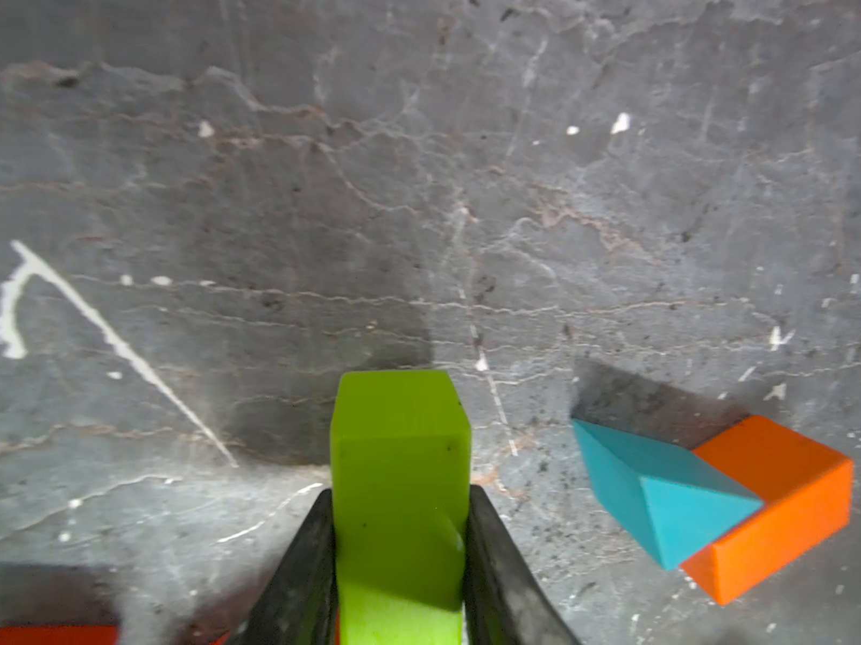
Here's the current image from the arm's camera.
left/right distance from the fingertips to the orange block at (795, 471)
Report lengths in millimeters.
It comes to 135mm right.
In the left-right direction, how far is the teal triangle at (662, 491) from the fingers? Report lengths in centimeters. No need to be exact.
Probably 7cm right.
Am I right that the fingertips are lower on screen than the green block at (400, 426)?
Yes.
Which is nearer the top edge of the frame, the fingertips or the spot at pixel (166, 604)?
The fingertips are nearer the top of the frame than the spot at pixel (166, 604).
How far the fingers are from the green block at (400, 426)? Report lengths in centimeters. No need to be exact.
Around 3cm to the green block at (400, 426).
